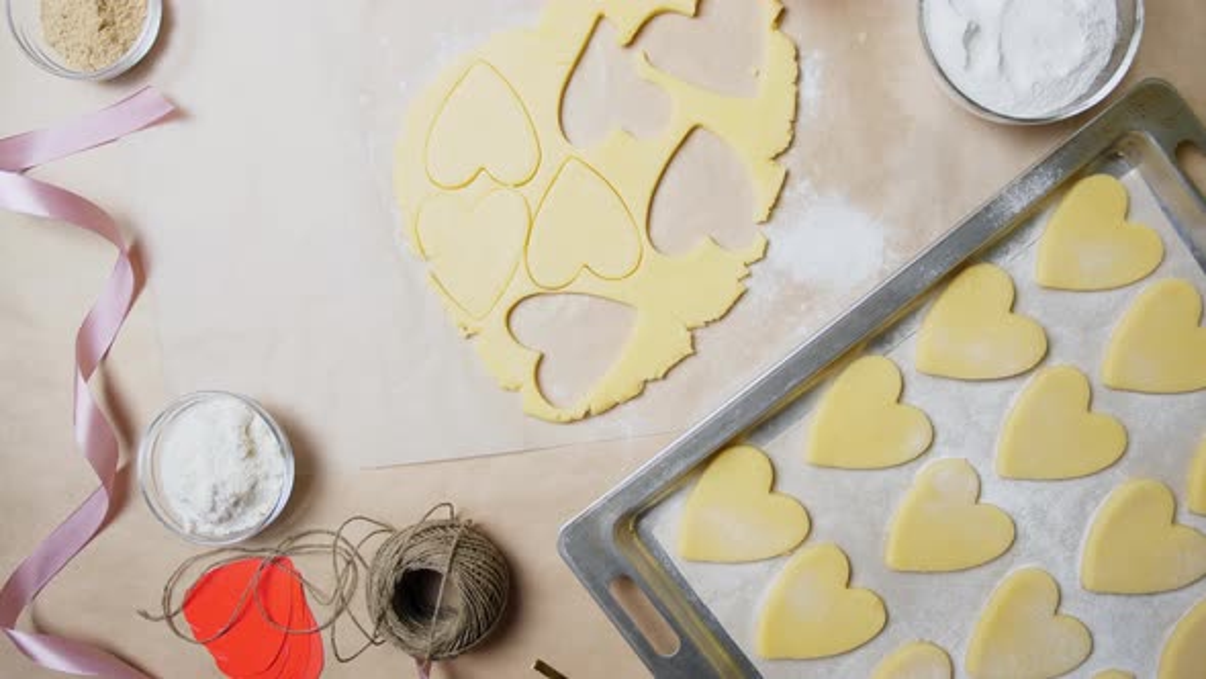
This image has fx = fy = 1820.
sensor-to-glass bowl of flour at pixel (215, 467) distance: 870 mm
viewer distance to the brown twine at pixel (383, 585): 839 mm
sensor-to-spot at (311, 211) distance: 882 mm
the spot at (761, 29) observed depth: 855 mm
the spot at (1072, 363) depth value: 842 mm
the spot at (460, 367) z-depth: 874 mm
